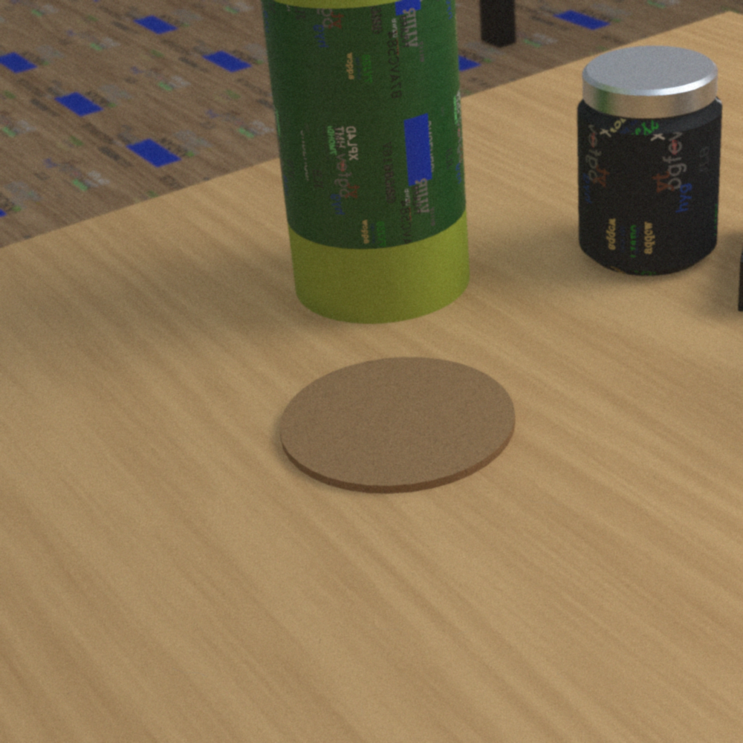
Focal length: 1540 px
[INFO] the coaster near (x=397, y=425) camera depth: 65.2 cm
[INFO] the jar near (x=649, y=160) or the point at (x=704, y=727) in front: the point at (x=704, y=727)
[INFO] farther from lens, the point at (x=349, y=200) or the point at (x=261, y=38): the point at (x=261, y=38)
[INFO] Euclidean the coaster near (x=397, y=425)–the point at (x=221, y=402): 8.6 cm
